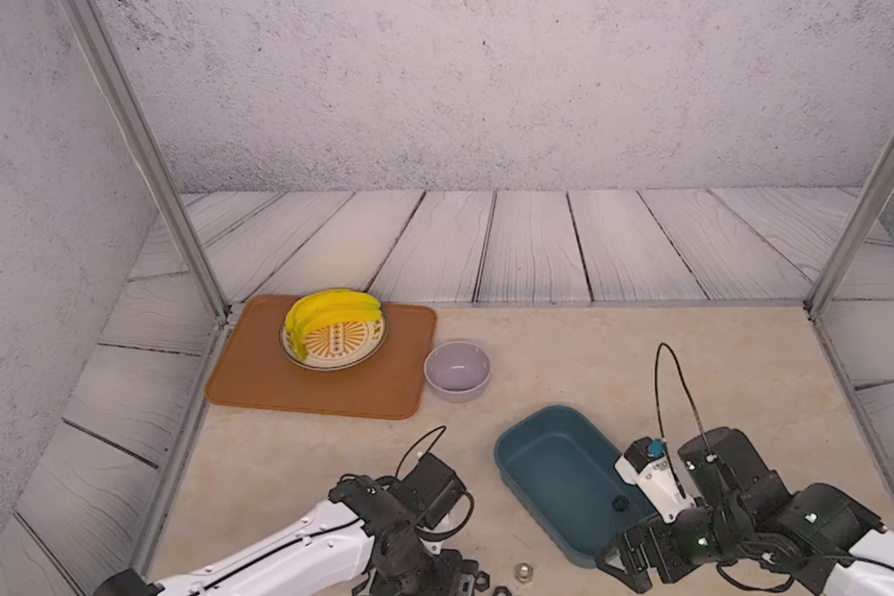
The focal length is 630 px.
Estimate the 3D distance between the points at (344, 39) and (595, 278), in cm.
61.1
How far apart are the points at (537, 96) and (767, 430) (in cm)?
65.3
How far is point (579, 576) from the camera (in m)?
0.889
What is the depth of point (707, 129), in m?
0.992
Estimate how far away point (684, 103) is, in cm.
96.1
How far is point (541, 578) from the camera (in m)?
0.887
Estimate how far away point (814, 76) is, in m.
0.927
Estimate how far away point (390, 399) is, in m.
1.090
